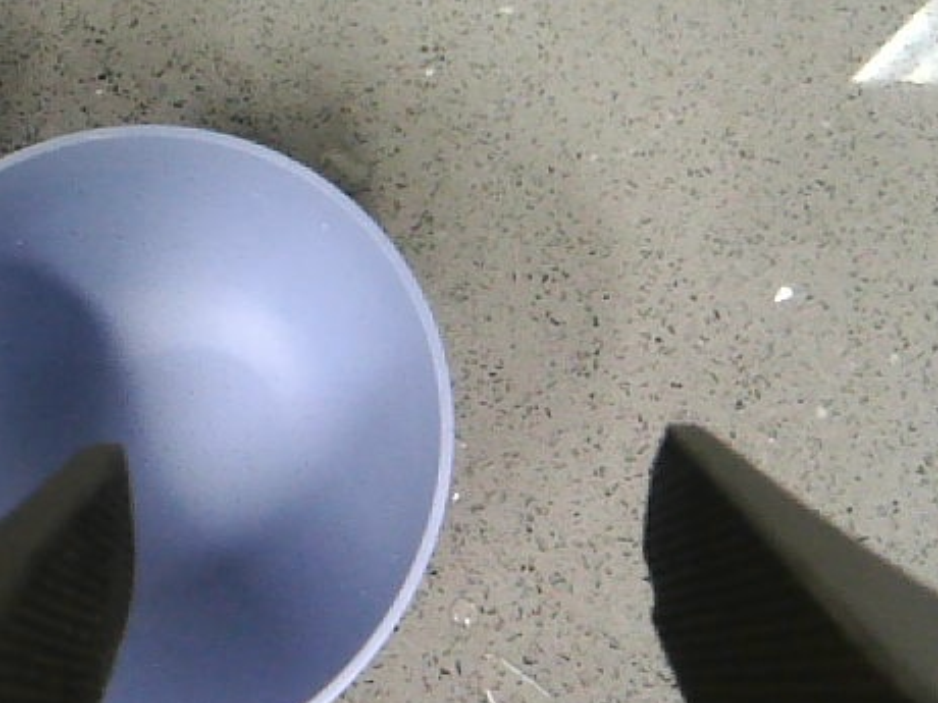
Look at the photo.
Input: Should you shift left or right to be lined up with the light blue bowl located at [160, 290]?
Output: To reach the light blue bowl located at [160, 290], the hand has to go left.
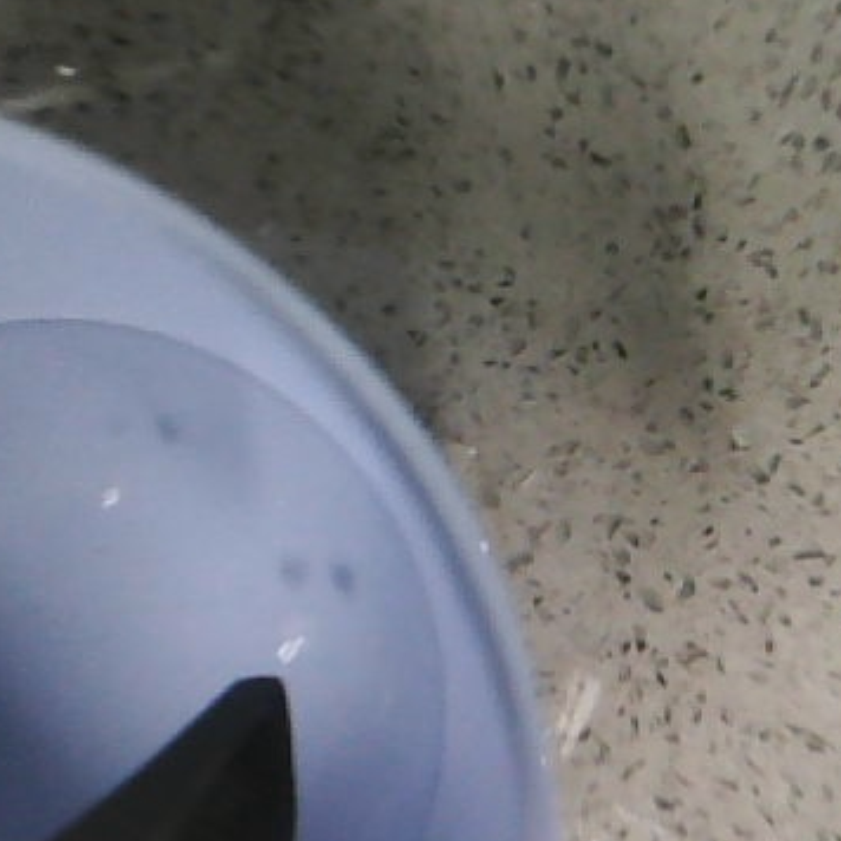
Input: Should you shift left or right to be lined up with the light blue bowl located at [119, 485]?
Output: To reach the light blue bowl located at [119, 485], the hand has to go left.
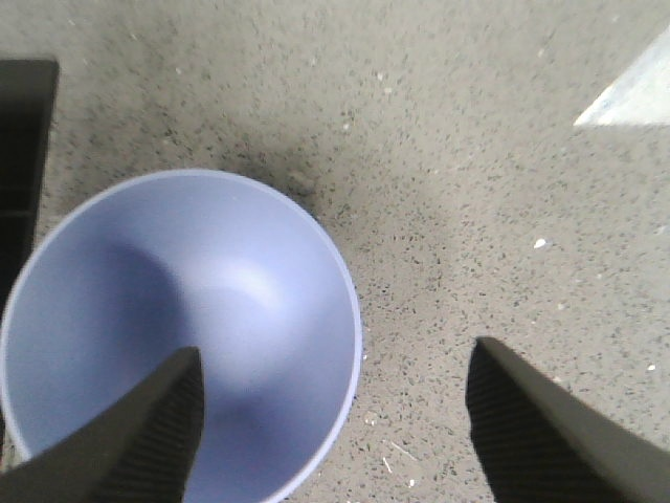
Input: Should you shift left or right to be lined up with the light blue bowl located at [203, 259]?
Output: To reach the light blue bowl located at [203, 259], the hand has to go left.
